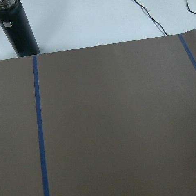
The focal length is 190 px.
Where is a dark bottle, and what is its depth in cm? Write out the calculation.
Position in the image: (15, 26)
Endpoints: (4, 31), (28, 22)
Apparent size = sqrt((28 - 4)^2 + (31 - 22)^2) = 26 px
Physical size: about 6.7 cm
Distance = focal length * physical size / apparent size = 190 * 6.7 / 26 = 49.0 cm
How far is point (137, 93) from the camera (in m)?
0.449
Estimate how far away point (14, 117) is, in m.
0.427
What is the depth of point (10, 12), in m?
0.458
